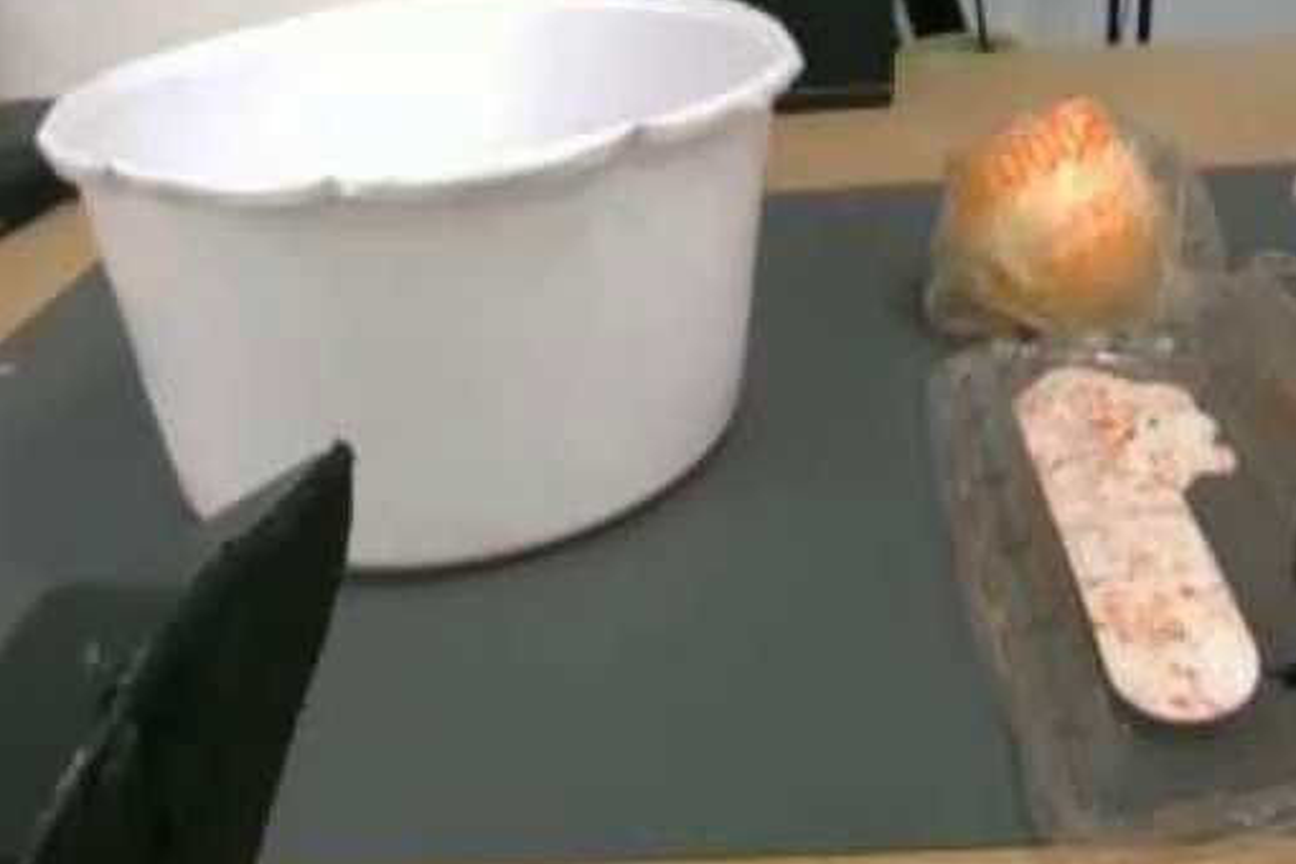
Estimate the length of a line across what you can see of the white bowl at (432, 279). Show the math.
Actual size: about 18.5 cm
Opposite edges: (130, 343), (761, 210)
Size in the image = sqrt((761 - 130)^2 + (343 - 210)^2) = 645 px
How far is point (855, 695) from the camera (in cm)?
30.3
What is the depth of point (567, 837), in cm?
27.3
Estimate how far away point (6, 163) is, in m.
0.68
